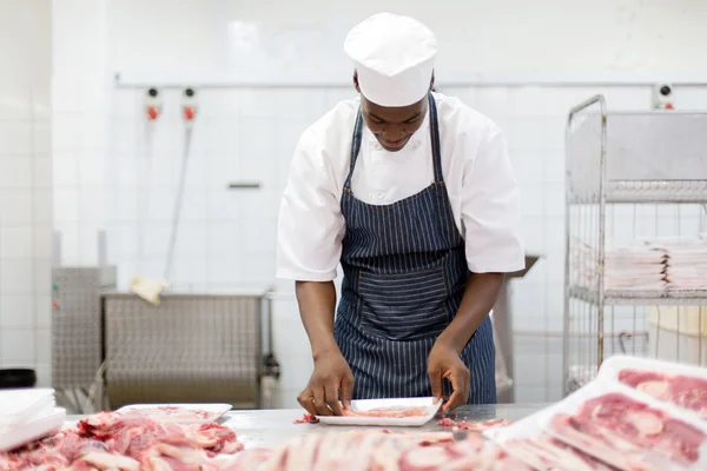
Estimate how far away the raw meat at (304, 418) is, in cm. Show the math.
Edges: (293, 421), (318, 421)
Physical span ≈ 5.9 cm
Apparent span = 318 − 293 = 25 px
Focal length ≈ 710 px
Distance from the camera = focal length × physical span ÷ apparent span = 710 × 5.9 ÷ 25 = 167.6 cm
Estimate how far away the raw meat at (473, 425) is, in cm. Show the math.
Edges: (437, 422), (507, 424)
Physical span ≈ 15.4 cm
Apparent span = √((507 − 437)² + (424 − 422)²) = 70 px
Distance from the camera = focal length × physical span ÷ apparent span = 710 × 15.4 ÷ 70 = 156.2 cm
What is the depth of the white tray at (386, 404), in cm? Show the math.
Edges: (316, 415), (438, 411)
Physical span ≈ 27.1 cm
Apparent span = √((438 − 316)² + (415 − 411)²) = 122 px
Distance from the camera = focal length × physical span ÷ apparent span = 710 × 27.1 ÷ 122 = 157.7 cm
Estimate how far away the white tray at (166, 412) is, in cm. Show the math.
Edges: (114, 411), (229, 410)
Physical span ≈ 27.8 cm
Apparent span = √((229 − 114)² + (411 − 410)²) = 115 px
Distance from the camera = focal length × physical span ÷ apparent span = 710 × 27.8 ÷ 115 = 171.6 cm
